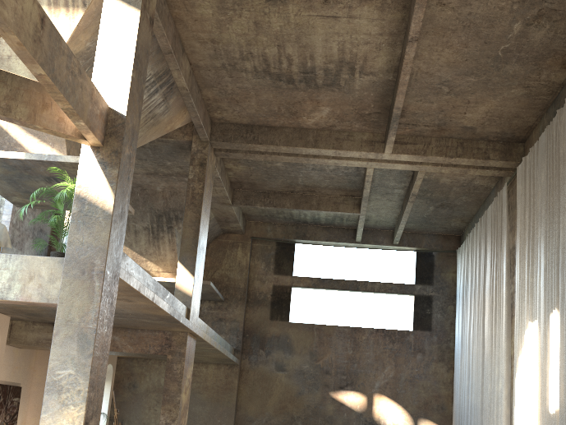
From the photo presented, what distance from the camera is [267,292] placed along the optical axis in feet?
90.0

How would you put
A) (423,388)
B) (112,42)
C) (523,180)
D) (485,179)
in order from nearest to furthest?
(112,42), (523,180), (485,179), (423,388)

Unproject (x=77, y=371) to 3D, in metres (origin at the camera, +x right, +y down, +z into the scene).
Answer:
(-2.88, 2.25, 10.22)

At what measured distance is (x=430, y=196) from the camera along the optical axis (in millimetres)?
23291

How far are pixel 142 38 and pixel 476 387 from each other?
14.5m

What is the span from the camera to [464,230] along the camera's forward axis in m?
26.5

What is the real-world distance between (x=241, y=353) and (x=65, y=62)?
60.8ft

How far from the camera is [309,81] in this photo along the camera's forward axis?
16514mm

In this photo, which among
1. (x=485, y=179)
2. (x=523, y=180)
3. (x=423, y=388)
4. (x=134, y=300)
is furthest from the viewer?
(x=423, y=388)

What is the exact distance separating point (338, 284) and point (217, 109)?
1100cm

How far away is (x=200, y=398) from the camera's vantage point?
2610 centimetres

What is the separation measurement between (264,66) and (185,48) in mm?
1704

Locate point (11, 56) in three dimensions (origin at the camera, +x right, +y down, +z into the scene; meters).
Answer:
(-4.81, -2.75, 13.47)

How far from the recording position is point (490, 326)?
1973cm

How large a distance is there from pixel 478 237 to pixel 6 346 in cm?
1416

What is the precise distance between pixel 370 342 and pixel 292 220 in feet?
17.8

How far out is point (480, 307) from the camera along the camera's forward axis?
21545mm

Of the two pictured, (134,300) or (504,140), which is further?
(504,140)

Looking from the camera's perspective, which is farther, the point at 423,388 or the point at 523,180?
the point at 423,388

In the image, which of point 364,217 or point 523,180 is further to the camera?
point 364,217

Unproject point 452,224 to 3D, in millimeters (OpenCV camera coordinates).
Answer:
(6173, 446, 26041)

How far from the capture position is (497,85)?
15.8 meters

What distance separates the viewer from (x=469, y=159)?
18.5 meters
